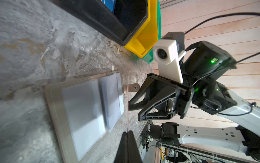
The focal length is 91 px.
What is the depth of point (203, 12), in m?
0.606
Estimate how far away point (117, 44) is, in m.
0.222
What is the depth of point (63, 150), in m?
0.110
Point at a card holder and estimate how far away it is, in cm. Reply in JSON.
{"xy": [55, 112], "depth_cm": 9.7}
